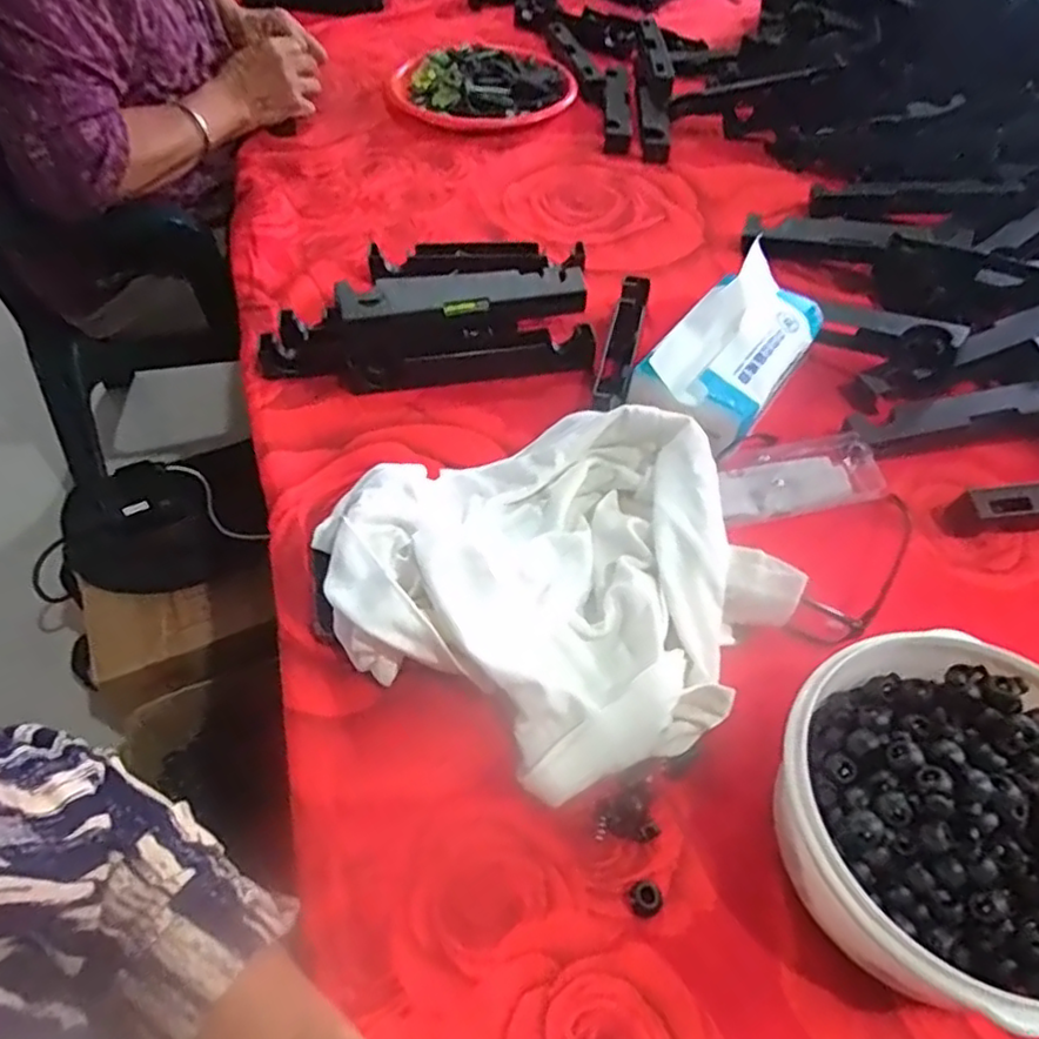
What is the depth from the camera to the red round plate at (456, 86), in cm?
91.4
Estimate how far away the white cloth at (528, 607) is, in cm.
44.9
